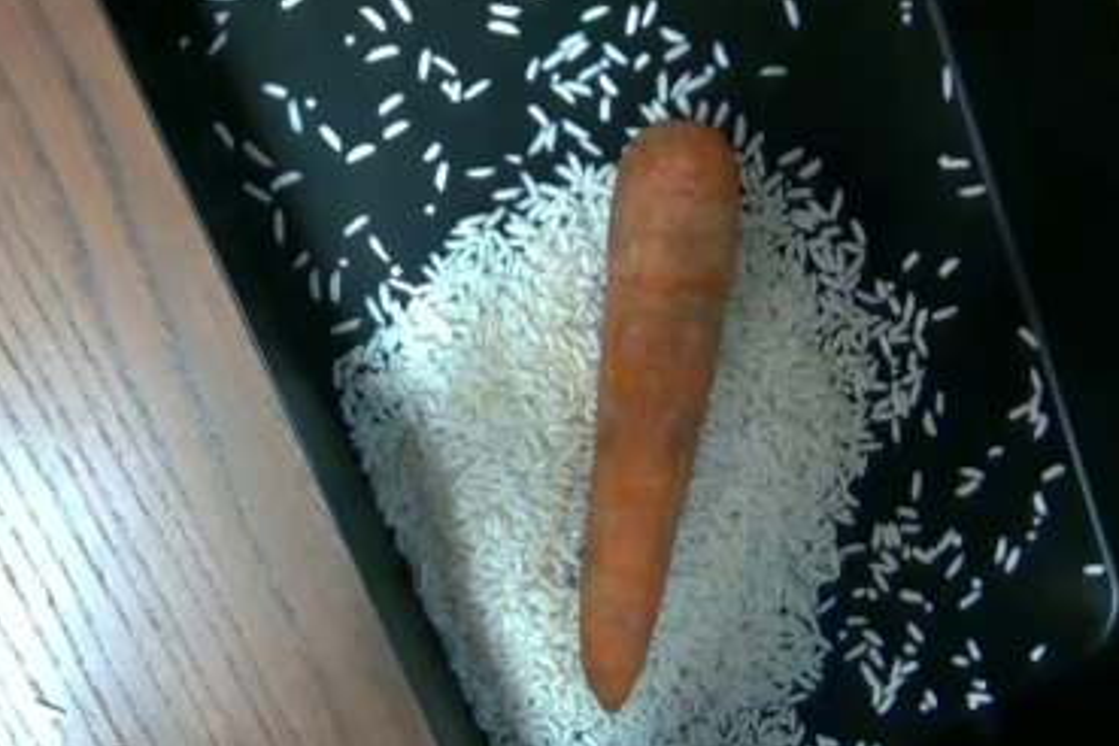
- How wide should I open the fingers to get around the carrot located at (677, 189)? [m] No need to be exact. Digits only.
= 0.02
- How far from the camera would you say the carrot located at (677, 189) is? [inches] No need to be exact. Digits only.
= 8
